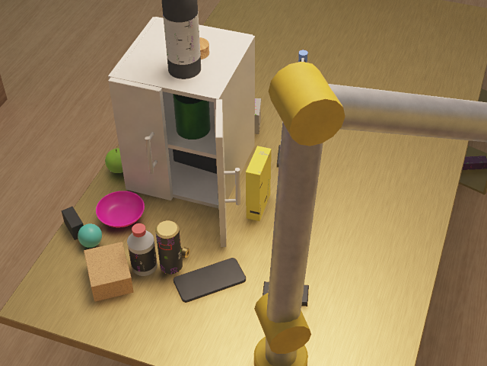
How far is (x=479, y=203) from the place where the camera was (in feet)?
10.529

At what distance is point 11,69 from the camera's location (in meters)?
3.885

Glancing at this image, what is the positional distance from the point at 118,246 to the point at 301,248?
606 mm

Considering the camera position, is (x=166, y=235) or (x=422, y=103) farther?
(x=166, y=235)

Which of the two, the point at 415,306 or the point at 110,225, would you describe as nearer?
the point at 415,306

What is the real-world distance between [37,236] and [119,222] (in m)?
1.280

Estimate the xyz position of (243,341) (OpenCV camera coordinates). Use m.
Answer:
(-0.001, 0.341, 1.689)

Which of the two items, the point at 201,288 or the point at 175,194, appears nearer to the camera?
the point at 201,288

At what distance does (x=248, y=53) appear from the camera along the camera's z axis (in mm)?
1867

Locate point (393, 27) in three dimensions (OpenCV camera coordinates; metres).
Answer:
(0.486, -0.504, 2.532)

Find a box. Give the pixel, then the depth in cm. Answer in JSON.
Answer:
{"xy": [258, 183], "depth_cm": 184.3}

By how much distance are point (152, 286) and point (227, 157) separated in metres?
0.356

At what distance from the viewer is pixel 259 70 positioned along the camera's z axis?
2374 mm

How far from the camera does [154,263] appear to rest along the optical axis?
5.949 ft

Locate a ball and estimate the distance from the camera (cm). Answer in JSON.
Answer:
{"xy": [90, 235], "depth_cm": 184.2}

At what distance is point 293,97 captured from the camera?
1123mm

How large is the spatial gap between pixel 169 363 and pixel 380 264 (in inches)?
21.49

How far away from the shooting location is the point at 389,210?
1.959 meters

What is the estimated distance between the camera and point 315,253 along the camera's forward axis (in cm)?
186.1
